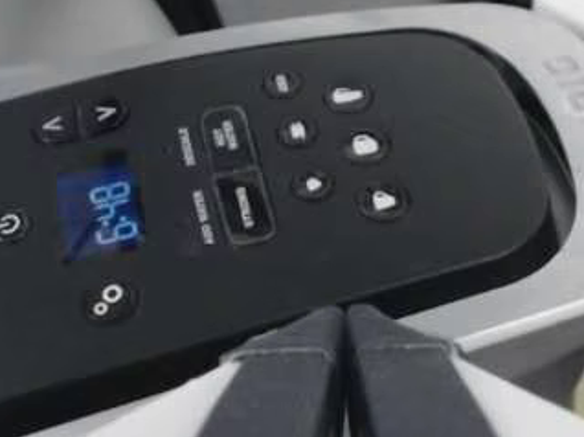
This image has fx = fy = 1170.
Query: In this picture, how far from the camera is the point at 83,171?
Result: Approximately 252 millimeters.
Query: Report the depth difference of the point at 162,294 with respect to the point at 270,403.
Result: Looks like 141 millimeters.
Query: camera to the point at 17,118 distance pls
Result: The point at 17,118 sits about 265 millimeters away.
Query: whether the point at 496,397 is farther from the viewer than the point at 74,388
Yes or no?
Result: No.
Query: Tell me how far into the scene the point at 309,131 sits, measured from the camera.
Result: It's 251 millimeters away.
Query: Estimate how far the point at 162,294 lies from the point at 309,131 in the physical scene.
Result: Best guess: 49 millimeters.
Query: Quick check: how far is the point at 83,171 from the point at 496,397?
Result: My estimate is 174 millimeters.
